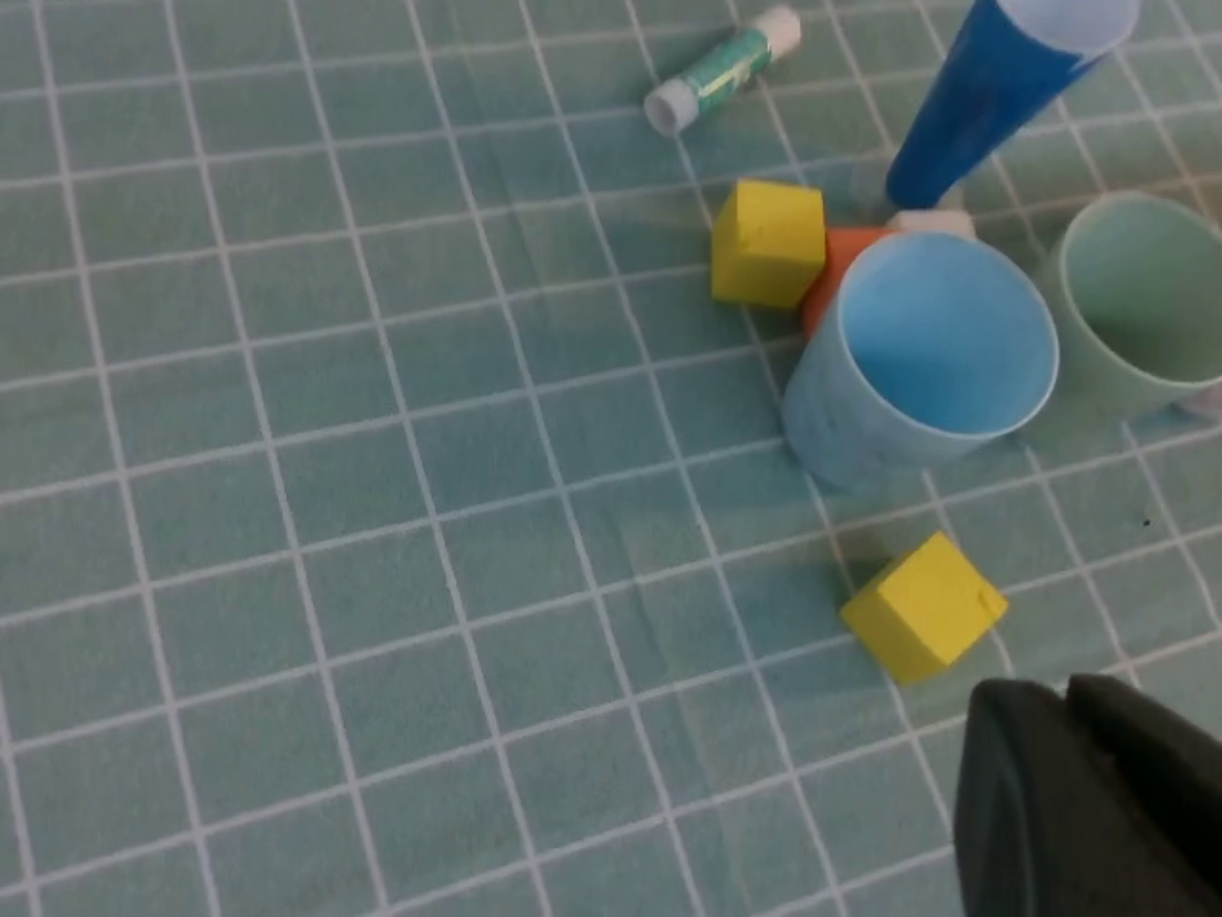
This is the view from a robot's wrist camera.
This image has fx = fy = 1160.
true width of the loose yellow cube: 4.8 cm
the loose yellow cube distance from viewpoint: 39.5 cm
